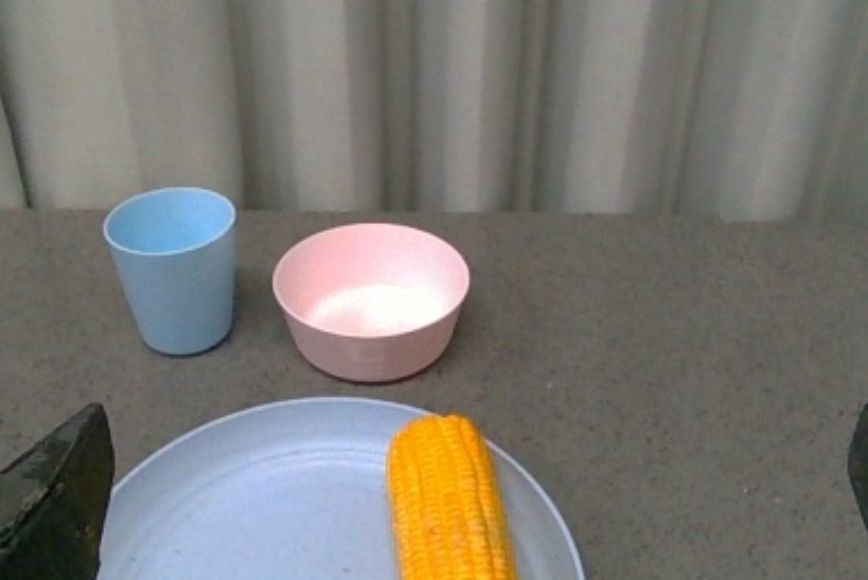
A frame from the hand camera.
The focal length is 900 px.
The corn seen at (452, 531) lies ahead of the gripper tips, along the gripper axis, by 18.0 cm.
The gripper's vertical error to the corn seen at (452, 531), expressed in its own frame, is 22.3 cm down.
